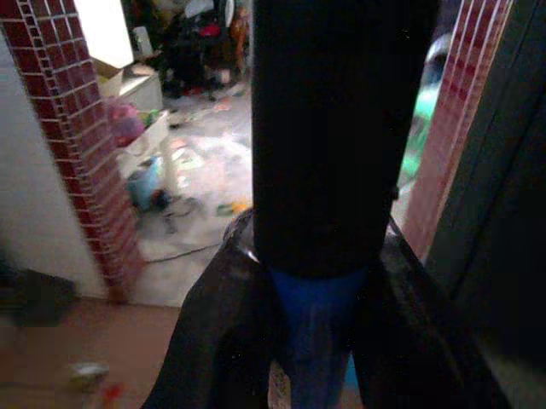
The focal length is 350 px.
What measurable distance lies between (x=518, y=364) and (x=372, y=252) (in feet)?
3.67

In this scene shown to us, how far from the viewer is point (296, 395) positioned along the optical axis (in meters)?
0.09

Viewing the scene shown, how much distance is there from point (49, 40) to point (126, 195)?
462 millimetres

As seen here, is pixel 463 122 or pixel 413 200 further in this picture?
pixel 413 200

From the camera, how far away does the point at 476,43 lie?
714 mm

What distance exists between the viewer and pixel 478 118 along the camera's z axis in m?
0.70

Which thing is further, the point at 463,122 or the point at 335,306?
the point at 463,122

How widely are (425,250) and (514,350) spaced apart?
33.9cm

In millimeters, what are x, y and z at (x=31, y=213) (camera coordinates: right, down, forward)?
(-634, 31, 911)

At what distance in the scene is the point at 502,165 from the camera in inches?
28.77

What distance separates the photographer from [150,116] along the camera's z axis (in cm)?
129.7

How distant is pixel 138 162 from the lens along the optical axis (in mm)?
1171

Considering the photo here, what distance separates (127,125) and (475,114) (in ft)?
3.17

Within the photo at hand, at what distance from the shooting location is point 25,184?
0.86m

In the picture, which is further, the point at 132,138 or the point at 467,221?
the point at 132,138

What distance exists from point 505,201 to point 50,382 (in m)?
1.16

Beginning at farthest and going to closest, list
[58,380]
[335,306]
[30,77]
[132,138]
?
1. [132,138]
2. [58,380]
3. [30,77]
4. [335,306]

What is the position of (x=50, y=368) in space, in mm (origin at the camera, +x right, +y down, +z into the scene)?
(-575, 431, 903)

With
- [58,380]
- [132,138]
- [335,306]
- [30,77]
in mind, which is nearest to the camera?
[335,306]

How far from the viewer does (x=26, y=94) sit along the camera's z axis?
2.327 feet

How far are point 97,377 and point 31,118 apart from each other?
63.6cm

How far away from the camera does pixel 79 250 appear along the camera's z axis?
3.182 feet

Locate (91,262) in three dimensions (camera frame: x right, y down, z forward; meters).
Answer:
(-0.520, 0.175, 0.996)
